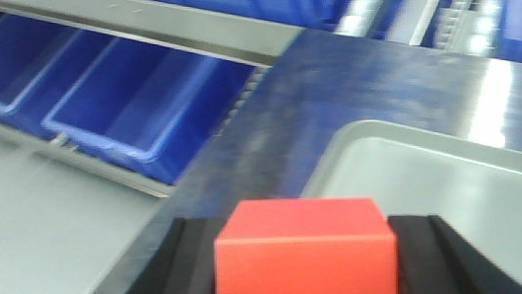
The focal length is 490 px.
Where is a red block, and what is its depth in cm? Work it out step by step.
Pixel: (305, 283)
Edge pixels: (215, 284), (398, 284)
Size in pixels = 398 - 215 = 183 px
True size ~ 3.5 cm
Distance = focal length * true size / size in pixels = 490 * 3.5 / 183 = 9.4 cm
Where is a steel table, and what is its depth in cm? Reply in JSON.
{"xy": [315, 95], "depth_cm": 49.2}
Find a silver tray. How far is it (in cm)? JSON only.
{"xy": [502, 213], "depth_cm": 36.5}
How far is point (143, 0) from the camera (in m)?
0.715
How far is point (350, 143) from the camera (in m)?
0.425
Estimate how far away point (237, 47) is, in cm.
68.8
